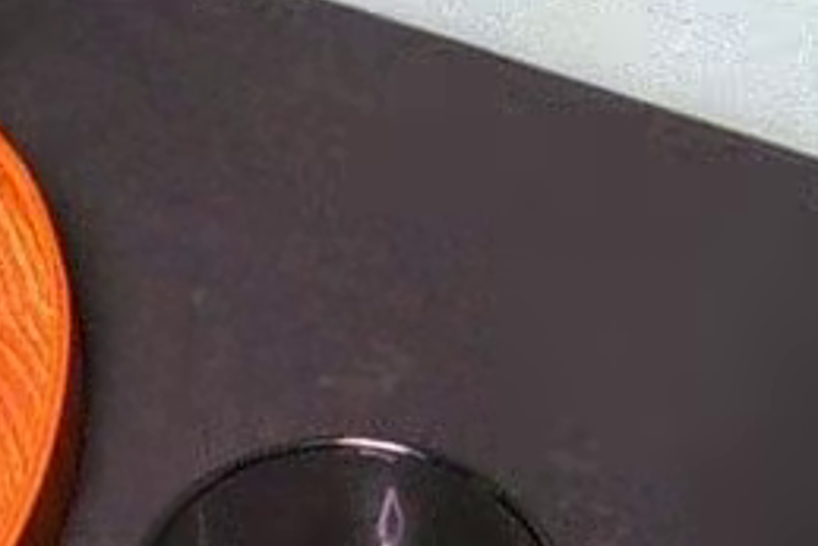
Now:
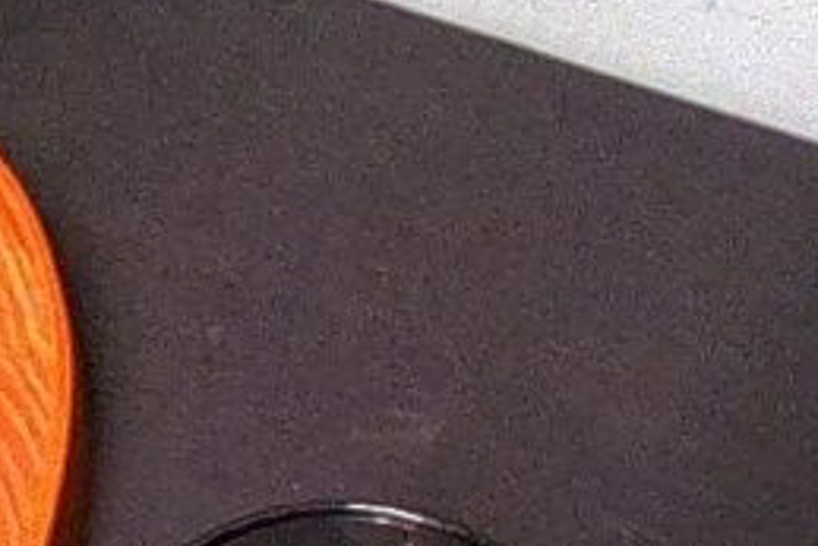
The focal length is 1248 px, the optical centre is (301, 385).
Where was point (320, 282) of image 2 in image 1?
[297, 253]
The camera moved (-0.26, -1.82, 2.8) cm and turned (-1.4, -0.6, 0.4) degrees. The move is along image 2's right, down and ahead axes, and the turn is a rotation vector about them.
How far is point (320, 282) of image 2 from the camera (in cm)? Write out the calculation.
Match in image 1: (297, 253)
Lens distortion: small
Corrected for the turn = (297, 253) rotated by (1.4, 0.6, -0.4) degrees = (309, 222)
Parallax in y = 222 − 282 = -60 px
Pixels from centre = 222 − 385 = -163 px
Depth = (focal length × move down − pixels from centre × move ahead) / parallax = (1248 × (-1.82) − (-163) × 2.8) / (-60) = (-2271.36 − (-456.4)) / (-60) = -1814.96 / (-60) = 30.2 cm
